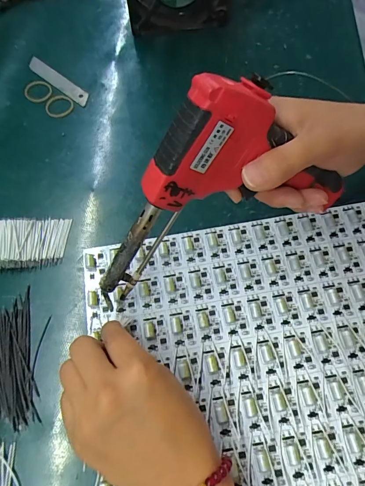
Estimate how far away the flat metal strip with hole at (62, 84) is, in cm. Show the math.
Endpoints: (30, 61), (87, 101)
Actual size ≈ 8.2 cm
Apparent size = √((87 − 30)² + (101 − 61)²) = 70 px
Focal length ≈ 340 px
Depth = focal length × actual size ÷ apparent size = 340 × 8.2 ÷ 70 = 39.8 cm
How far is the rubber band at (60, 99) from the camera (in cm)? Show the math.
Endpoints: (45, 106), (74, 106)
Actual size ≈ 3.3 cm
Apparent size = 74 − 45 = 29 px
Depth = focal length × actual size ÷ apparent size = 340 × 3.3 ÷ 29 = 38.7 cm
